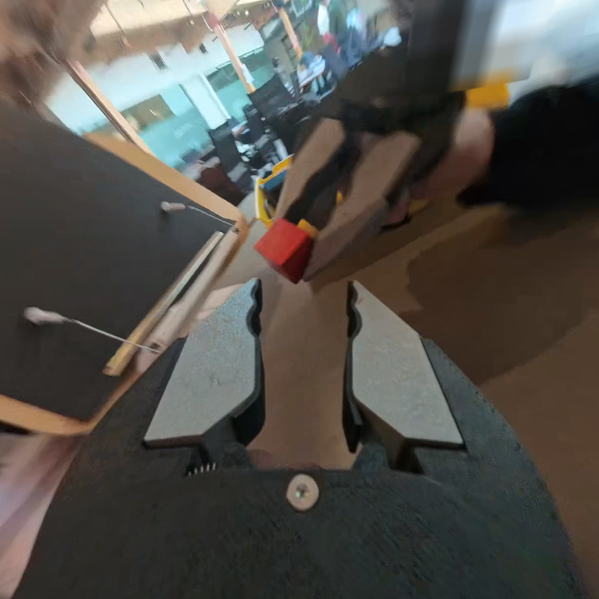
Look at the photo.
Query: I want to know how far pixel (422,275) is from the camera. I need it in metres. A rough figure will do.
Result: 0.26
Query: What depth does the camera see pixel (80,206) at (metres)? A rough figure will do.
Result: 0.29
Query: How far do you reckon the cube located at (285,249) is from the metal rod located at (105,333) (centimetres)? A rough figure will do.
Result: 17
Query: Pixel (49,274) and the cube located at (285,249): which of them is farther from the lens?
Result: pixel (49,274)
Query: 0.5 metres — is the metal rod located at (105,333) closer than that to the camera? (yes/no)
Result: Yes.
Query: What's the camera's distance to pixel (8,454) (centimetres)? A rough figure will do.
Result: 114
